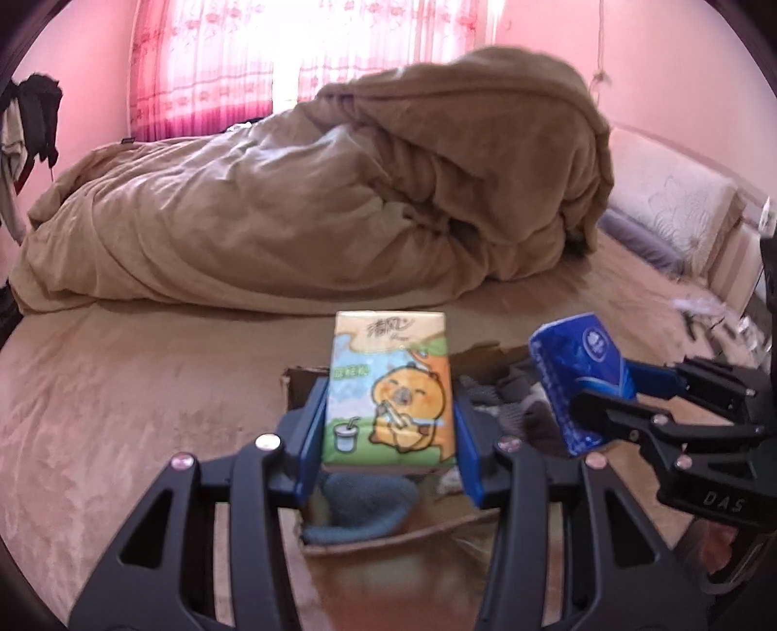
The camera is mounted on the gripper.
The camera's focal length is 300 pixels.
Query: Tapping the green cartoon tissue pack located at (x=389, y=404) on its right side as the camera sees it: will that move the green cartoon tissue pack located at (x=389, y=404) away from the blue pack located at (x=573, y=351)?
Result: Yes.
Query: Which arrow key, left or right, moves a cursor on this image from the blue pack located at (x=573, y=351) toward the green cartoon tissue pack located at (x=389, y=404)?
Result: Left.
